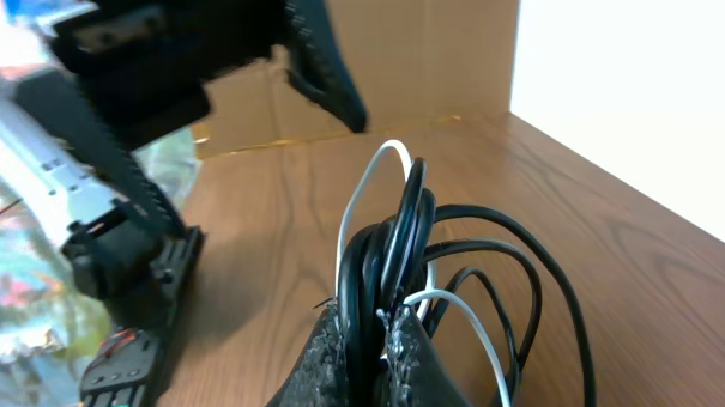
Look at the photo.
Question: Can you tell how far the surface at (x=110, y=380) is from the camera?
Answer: 0.398 m

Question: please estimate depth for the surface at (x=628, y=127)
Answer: 0.654 m

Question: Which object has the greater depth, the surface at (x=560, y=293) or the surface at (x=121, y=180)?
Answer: the surface at (x=560, y=293)

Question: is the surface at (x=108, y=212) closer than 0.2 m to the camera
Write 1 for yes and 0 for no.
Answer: 0

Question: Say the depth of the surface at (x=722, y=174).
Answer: 0.515 m

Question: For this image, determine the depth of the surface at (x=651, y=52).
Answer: 0.589 m

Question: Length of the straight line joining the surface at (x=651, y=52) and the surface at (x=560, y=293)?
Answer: 0.410 m

